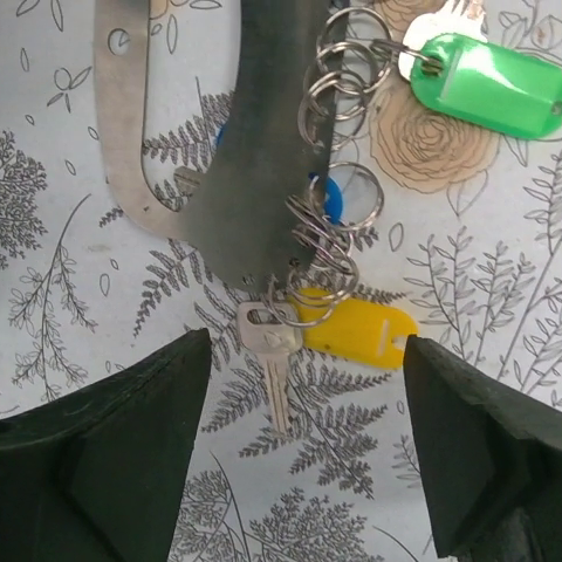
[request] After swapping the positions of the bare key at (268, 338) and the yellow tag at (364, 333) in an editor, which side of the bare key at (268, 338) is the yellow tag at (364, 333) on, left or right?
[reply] left
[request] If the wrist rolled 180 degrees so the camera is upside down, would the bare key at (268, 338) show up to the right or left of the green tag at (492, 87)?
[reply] right
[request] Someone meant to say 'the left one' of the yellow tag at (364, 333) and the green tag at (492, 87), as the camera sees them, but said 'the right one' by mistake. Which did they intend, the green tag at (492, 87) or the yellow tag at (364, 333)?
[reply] the yellow tag
